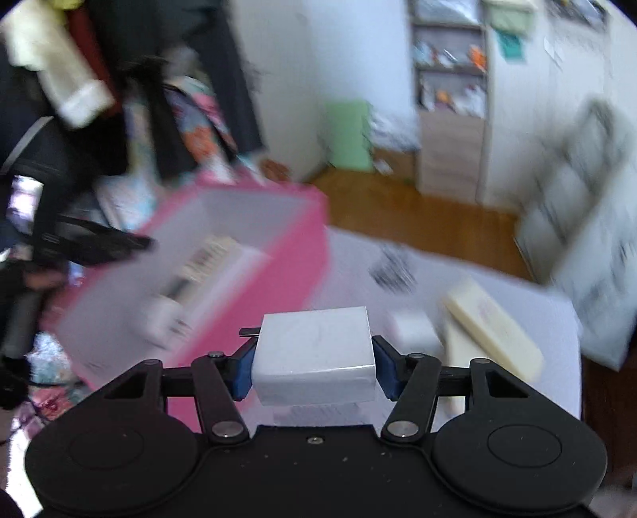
The camera sees the small white block located at <414, 331> at a depth of 277 mm.
From the viewpoint of this photo, the cream remote located at <494, 331> is 244 mm away.
Of the pink box located at <307, 247> and the white square box located at <315, 335>, the shallower in depth is the white square box.
For the spot at <402, 242> versus the spot at <233, 306>, closer to the camera is the spot at <233, 306>.
The depth of the spot at <339, 223> is 1823 mm.
